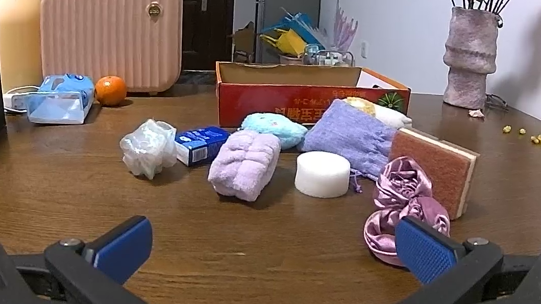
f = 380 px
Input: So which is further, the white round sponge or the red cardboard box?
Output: red cardboard box
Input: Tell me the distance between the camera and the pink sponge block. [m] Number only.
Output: 0.382
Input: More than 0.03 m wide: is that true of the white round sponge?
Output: Yes.
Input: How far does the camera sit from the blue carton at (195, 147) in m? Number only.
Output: 0.455
